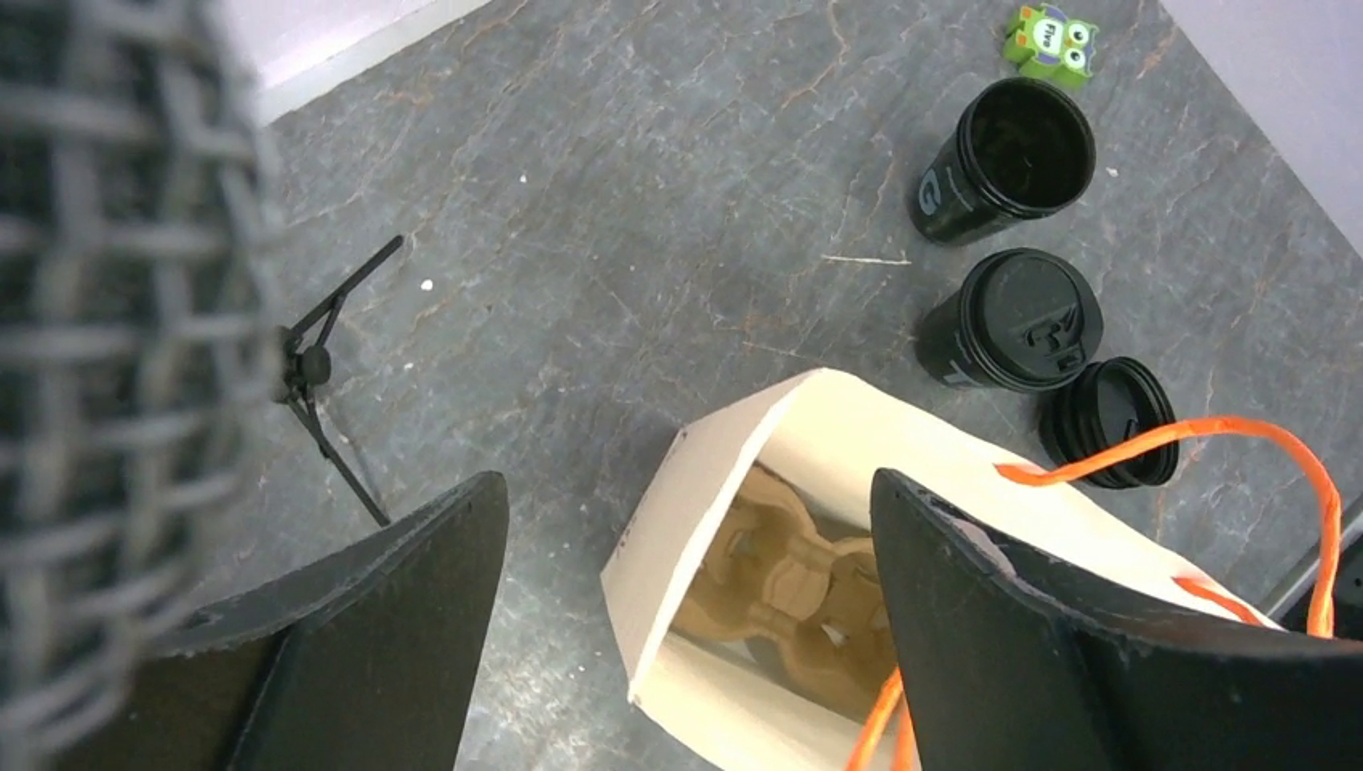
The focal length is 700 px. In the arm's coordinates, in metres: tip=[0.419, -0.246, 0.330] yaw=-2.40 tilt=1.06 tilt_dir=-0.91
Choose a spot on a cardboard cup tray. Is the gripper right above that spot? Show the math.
Cardboard cup tray: pixel (788, 579)
Going straight down, the gripper lands at: (617, 496)
Gap right in the image ≈ 0.096 m
Gap up in the image ≈ -0.048 m
Image right, in the arm's axes = (cos(yaw), sin(yaw)) = (cos(-2.40), sin(-2.40)) = (-0.737, -0.675)
Image up, in the arm's axes = (-sin(yaw), cos(yaw)) = (0.675, -0.737)
Move = gap right · image right + gap up · image up = 0.096 · (-0.737, -0.675) + (-0.048) · (0.675, -0.737) = (-0.103, -0.029) m
Goal = tip + move = (0.419, -0.246) + (-0.103, -0.029) = (0.316, -0.275) m
Distance to move = √((-0.103)² + (-0.029)²) = 0.107 m
Lined up (within 0.02 m)? 0.107 ≥ 0.02, so no
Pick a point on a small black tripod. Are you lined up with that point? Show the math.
Small black tripod: pixel (320, 386)
Going straight down, the gripper lands at: (617, 496)
Gap right in the image ≈ -0.185 m
Gap up in the image ≈ 0.068 m
Image right, in the arm's axes = (cos(yaw), sin(yaw)) = (cos(-2.40), sin(-2.40)) = (-0.737, -0.675)
Image up, in the arm's axes = (-sin(yaw), cos(yaw)) = (0.675, -0.737)
Move = gap right · image right + gap up · image up = -0.185 · (-0.737, -0.675) + 0.068 · (0.675, -0.737) = (0.182, 0.075) m
Goal = tip + move = (0.419, -0.246) + (0.182, 0.075) = (0.601, -0.171) m
Distance to move = √(0.182² + 0.075²) = 0.197 m
Lined up (within 0.02 m)? 0.197 ≥ 0.02, so no
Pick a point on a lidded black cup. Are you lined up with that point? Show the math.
Lidded black cup: pixel (1013, 320)
Going straight down, the gripper lands at: (617, 496)
Gap right in the image ≈ 0.229 m
Gap up in the image ≈ 0.102 m
Image right, in the arm's axes = (cos(yaw), sin(yaw)) = (cos(-2.40), sin(-2.40)) = (-0.737, -0.675)
Image up, in the arm's axes = (-sin(yaw), cos(yaw)) = (0.675, -0.737)
Move = gap right · image right + gap up · image up = 0.229 · (-0.737, -0.675) + 0.102 · (0.675, -0.737) = (-0.100, -0.230) m
Goal = tip + move = (0.419, -0.246) + (-0.100, -0.230) = (0.319, -0.476) m
Distance to move = √((-0.100)² + (-0.230)²) = 0.251 m
Lined up (within 0.02 m)? 0.251 ≥ 0.02, so no
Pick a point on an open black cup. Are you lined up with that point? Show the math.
Open black cup: pixel (1013, 161)
Going straight down, the gripper lands at: (617, 496)
Gap right in the image ≈ 0.270 m
Gap up in the image ≈ 0.231 m
Image right, in the arm's axes = (cos(yaw), sin(yaw)) = (cos(-2.40), sin(-2.40)) = (-0.737, -0.675)
Image up, in the arm's axes = (-sin(yaw), cos(yaw)) = (0.675, -0.737)
Move = gap right · image right + gap up · image up = 0.270 · (-0.737, -0.675) + 0.231 · (0.675, -0.737) = (-0.043, -0.352) m
Goal = tip + move = (0.419, -0.246) + (-0.043, -0.352) = (0.376, -0.598) m
Distance to move = √((-0.043)² + (-0.352)²) = 0.355 m
Lined up (within 0.02 m)? 0.355 ≥ 0.02, so no
